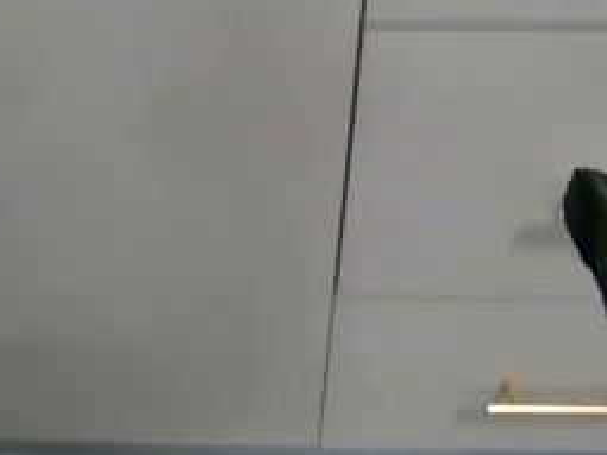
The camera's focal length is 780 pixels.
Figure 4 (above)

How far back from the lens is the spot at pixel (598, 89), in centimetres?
44.7

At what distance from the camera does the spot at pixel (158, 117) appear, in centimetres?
44.3

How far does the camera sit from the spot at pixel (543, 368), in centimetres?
64.2

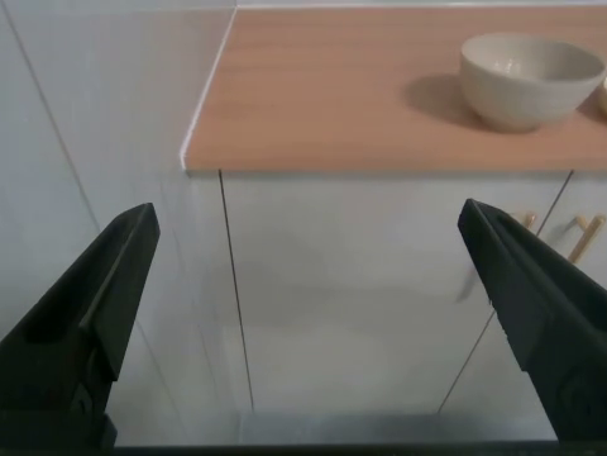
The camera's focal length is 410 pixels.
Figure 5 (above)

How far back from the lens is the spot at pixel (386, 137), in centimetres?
44.0

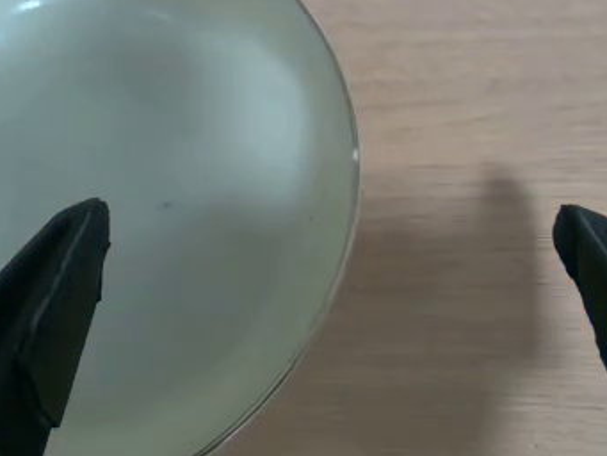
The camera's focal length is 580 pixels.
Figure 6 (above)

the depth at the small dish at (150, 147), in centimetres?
14.5

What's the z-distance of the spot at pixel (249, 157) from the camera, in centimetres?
14.1

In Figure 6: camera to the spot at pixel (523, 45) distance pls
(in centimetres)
14.9

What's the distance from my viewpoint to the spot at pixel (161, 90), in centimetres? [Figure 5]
34.2

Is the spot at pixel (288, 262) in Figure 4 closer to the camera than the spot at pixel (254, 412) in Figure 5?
Yep.

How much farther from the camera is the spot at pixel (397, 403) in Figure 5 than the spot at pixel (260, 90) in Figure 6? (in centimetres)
76.9

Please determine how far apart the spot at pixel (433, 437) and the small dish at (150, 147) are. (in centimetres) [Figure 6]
9.4

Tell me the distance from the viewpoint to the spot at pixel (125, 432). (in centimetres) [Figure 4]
70.7

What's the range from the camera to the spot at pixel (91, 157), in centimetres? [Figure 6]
14.5

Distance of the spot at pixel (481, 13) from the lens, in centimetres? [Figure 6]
15.2

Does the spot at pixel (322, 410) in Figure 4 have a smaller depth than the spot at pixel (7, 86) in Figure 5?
Nope.

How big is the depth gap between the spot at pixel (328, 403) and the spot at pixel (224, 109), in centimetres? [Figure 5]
43.3

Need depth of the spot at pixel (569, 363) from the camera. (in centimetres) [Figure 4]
63.8

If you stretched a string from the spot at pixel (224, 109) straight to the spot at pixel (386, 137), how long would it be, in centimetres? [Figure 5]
18.7

